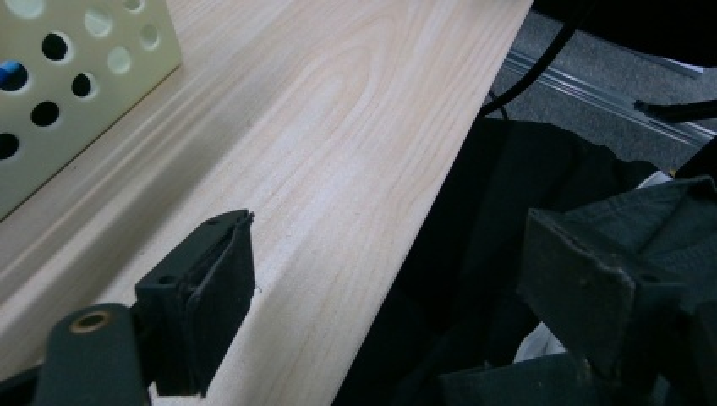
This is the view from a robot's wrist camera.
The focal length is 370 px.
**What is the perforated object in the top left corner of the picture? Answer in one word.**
Basket

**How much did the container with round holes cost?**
The photo can't show what the container cost, so I can't tell.

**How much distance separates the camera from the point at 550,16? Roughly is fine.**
~126 cm.

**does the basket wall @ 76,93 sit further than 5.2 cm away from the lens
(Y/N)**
Y.

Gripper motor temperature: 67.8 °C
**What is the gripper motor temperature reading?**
The gripper motor temperature reads 67.8 °C.

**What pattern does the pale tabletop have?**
A wood grain pattern

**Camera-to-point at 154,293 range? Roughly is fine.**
~6 cm.

